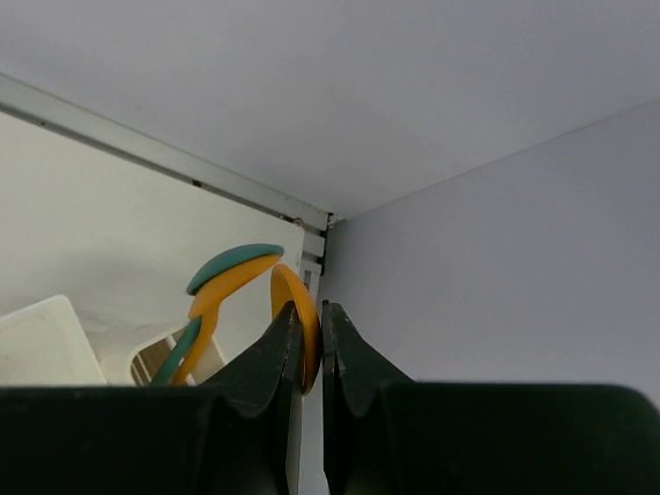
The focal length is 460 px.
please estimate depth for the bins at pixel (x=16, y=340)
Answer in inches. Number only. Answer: 11.0
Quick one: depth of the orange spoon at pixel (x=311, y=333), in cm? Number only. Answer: 12.3
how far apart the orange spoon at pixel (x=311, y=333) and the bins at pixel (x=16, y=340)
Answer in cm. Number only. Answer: 25.3
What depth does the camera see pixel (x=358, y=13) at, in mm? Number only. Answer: 247
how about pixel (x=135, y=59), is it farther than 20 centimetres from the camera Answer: yes
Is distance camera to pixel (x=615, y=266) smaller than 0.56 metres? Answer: yes
